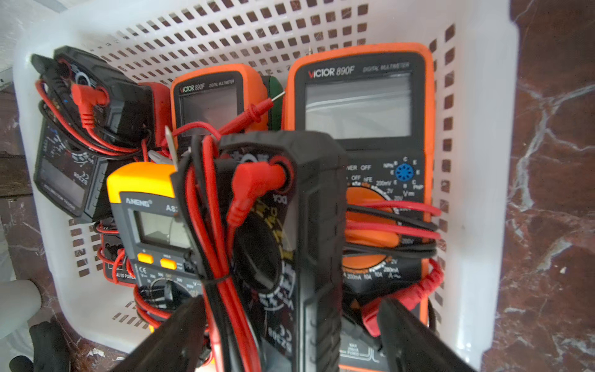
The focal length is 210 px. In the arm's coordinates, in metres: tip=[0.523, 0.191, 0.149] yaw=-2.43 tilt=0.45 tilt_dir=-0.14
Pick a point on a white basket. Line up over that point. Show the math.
White basket: at (476, 160)
Where the gripper would land: (291, 306)
Error right in the image: about 0.078 m
Error up in the image: about 0.062 m
Image right, in the arm's axes = (cos(yaw), sin(yaw)) = (cos(-2.43), sin(-2.43)) = (-0.757, -0.653)
Image up, in the arm's axes = (-sin(yaw), cos(yaw)) = (0.653, -0.757)
Move = error right * image right + error up * image up = 0.078 * (-0.757, -0.653) + 0.062 * (0.653, -0.757) = (-0.019, -0.098) m
New position = tip + move = (0.523, 0.191) + (-0.019, -0.098) = (0.504, 0.093) m
Length of the move = sqrt((-0.019)^2 + (-0.098)^2) = 0.100 m
Lined up already (within 0.02 m)? 0.100 >= 0.02, so no
